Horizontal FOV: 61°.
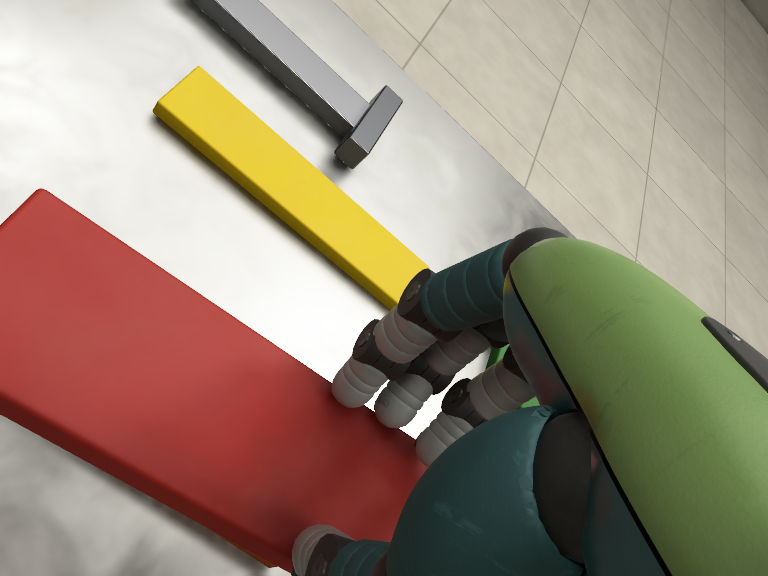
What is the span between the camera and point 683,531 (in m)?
0.074

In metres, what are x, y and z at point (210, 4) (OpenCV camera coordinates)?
(-0.138, -0.225, 0.515)

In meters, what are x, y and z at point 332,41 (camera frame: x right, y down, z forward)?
(-0.048, -0.231, 0.607)

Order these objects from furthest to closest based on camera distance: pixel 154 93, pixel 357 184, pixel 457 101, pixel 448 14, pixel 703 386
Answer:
1. pixel 448 14
2. pixel 457 101
3. pixel 357 184
4. pixel 154 93
5. pixel 703 386

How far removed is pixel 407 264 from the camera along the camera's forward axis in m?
0.527

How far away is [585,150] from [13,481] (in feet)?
8.827

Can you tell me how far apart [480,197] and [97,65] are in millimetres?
363

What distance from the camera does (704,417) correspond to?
8.3cm

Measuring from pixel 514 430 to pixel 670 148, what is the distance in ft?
11.688

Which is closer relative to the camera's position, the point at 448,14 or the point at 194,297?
the point at 194,297

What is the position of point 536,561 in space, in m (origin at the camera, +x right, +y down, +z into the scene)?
(0.022, 0.040, 0.094)

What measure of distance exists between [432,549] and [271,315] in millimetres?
354

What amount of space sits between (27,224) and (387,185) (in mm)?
419

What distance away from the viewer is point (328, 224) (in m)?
0.493

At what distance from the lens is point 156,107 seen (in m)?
0.449

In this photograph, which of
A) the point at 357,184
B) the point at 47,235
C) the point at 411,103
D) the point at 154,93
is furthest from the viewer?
the point at 411,103

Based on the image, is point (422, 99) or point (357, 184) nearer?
point (357, 184)

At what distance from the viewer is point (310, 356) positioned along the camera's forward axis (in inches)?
17.83

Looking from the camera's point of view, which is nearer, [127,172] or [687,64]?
[127,172]

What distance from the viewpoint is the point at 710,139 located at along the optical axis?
3689mm

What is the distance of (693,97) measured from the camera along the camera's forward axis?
380.3 cm

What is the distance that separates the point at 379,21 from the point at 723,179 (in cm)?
234.7

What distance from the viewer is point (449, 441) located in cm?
20.4
